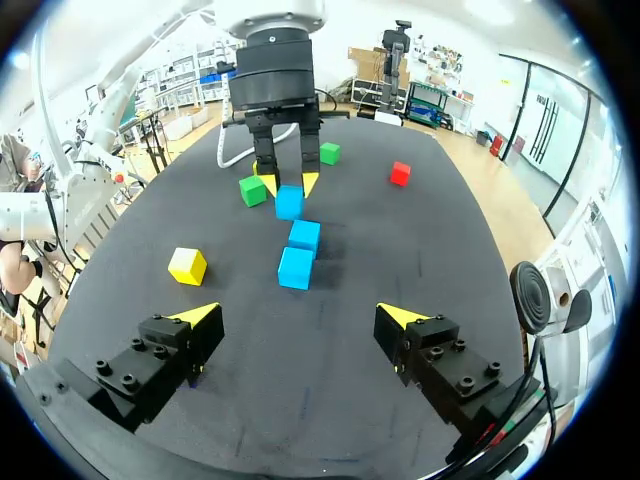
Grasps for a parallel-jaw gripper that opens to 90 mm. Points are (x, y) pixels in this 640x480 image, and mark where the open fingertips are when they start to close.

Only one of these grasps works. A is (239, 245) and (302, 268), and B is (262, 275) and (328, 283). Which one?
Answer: B

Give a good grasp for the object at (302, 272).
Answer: [[272, 269], [321, 277]]

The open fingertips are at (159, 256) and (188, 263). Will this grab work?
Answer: No

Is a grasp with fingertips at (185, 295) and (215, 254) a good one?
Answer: Yes

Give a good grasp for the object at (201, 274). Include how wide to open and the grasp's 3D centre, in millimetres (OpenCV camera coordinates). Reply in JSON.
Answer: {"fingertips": [[184, 246], [202, 299]], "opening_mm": 83, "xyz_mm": [-129, 44, 213]}

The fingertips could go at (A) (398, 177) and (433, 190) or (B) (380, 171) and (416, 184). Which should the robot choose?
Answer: B

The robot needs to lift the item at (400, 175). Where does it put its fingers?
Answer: [[385, 173], [411, 182]]

